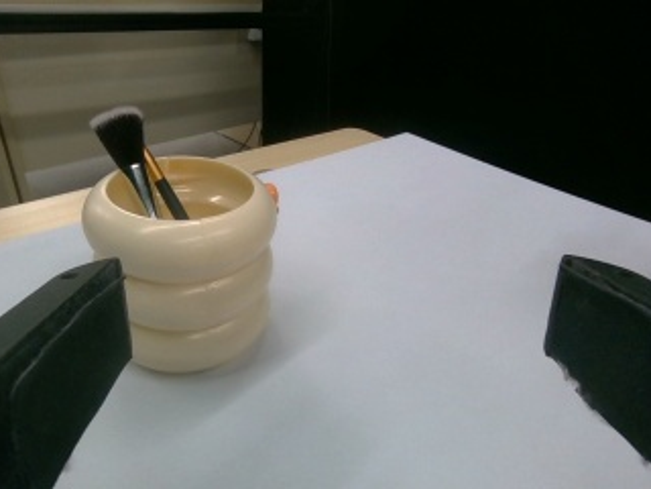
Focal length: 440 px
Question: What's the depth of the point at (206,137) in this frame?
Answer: ~177.9 centimeters

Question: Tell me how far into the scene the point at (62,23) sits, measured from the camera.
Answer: ~87.8 centimeters

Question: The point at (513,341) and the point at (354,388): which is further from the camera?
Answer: the point at (513,341)

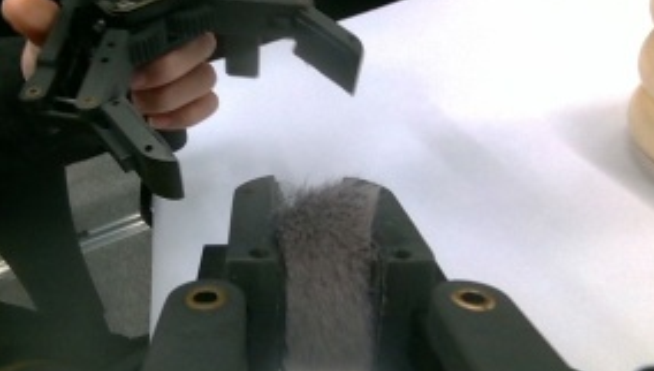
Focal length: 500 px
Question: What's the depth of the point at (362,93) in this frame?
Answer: ~41.2 centimeters

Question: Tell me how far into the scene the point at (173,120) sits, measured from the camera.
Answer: ~26.7 centimeters

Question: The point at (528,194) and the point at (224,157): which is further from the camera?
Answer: the point at (224,157)

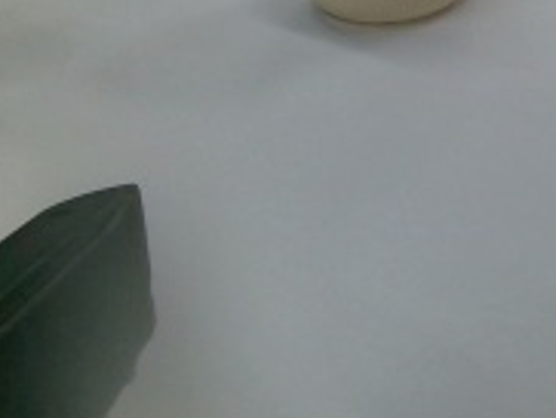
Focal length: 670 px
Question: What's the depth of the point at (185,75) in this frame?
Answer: ~36.4 centimeters

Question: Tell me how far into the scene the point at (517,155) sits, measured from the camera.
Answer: ~26.0 centimeters

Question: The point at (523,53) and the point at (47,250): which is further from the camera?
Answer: the point at (523,53)

